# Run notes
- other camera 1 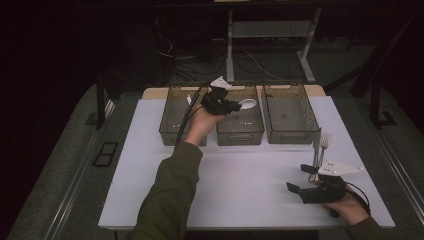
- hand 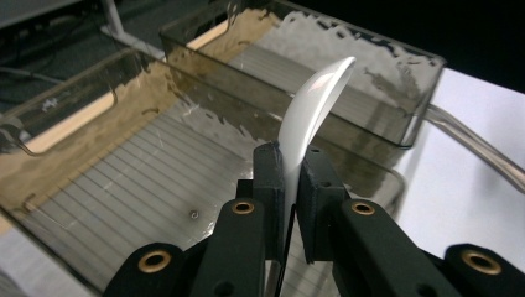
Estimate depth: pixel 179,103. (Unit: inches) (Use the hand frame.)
In camera coordinates, pixel 179,103 has a depth of 12.1in.
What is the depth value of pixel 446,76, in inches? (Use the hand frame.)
The camera sees pixel 446,76 at a depth of 15.4in.
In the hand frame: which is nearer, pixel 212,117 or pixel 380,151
Depth-wise, of pixel 212,117 and pixel 380,151, the nearer is pixel 380,151.
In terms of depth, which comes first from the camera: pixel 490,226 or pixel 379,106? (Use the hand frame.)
Comparing pixel 490,226 and pixel 379,106, the smaller distance from the camera belongs to pixel 490,226.
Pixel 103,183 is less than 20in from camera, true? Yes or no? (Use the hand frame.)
Yes.
